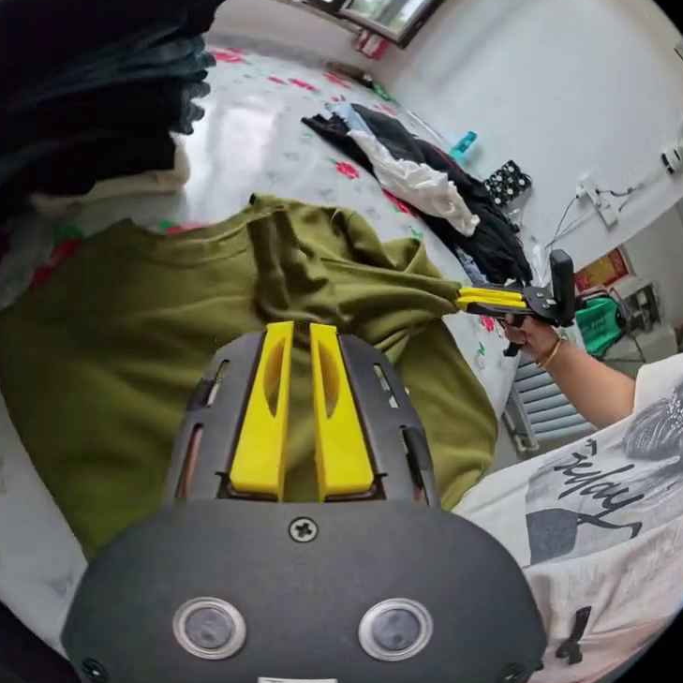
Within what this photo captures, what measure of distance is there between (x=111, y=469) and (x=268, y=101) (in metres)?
1.082

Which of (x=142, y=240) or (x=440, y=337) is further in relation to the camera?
(x=440, y=337)

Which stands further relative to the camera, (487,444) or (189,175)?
(487,444)

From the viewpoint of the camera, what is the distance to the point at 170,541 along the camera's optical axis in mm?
40

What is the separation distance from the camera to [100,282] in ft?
0.813

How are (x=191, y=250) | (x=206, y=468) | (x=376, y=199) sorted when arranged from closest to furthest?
(x=206, y=468), (x=191, y=250), (x=376, y=199)

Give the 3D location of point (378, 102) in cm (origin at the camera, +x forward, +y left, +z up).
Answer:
(135.1, -30.8, 162.6)

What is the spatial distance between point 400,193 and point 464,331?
47.9cm

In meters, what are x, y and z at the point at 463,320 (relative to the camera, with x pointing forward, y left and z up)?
(0.694, -0.339, 0.053)

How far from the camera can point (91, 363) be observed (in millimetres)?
202

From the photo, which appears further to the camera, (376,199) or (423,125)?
(423,125)

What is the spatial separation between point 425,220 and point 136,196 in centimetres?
82.6

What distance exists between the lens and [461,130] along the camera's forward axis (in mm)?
1685

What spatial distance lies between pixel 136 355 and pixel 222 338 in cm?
10.8

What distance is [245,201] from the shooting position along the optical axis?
439 millimetres

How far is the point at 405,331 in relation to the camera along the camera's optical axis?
0.423m

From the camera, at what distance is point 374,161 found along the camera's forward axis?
29.61 inches

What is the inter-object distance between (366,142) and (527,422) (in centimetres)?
272.8

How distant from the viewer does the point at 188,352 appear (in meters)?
0.282

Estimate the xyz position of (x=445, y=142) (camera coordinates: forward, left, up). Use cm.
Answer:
(173.2, -92.3, 161.9)

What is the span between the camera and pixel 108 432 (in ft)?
0.625

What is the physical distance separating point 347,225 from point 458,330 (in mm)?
399

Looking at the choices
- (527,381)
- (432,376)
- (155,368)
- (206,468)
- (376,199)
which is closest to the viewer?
(206,468)
